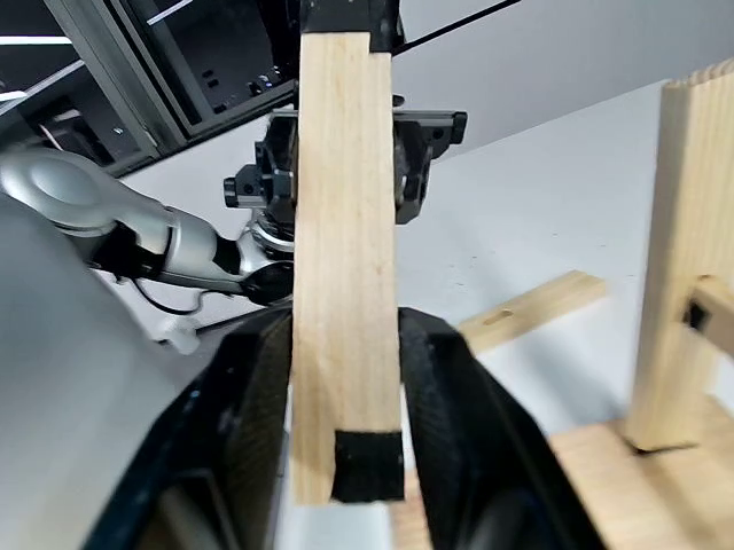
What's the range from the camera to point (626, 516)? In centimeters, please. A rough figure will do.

approximately 20 cm

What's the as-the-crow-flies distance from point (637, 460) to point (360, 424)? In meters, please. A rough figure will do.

approximately 0.23 m

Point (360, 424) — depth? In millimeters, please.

approximately 92 mm

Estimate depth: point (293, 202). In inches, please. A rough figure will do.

approximately 4 in

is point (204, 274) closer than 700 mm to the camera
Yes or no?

yes

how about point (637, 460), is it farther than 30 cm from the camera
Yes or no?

no

